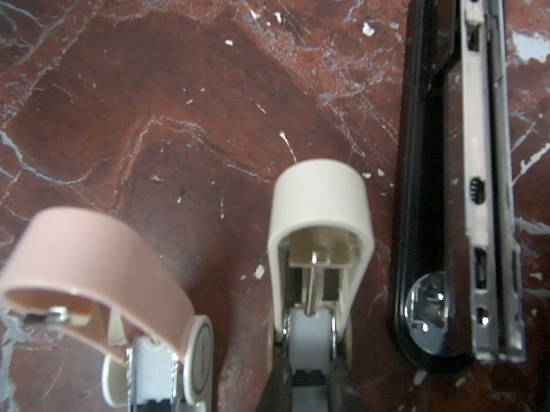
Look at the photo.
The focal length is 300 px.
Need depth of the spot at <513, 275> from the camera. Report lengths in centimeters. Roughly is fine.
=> 9 cm.
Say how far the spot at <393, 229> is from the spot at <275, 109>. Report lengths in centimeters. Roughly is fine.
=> 7 cm.
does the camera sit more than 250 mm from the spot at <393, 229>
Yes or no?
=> No.
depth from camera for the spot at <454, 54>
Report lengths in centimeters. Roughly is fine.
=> 10 cm.
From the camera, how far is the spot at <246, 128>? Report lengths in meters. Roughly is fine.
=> 0.14 m.
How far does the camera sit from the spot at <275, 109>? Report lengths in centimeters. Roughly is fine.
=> 14 cm.
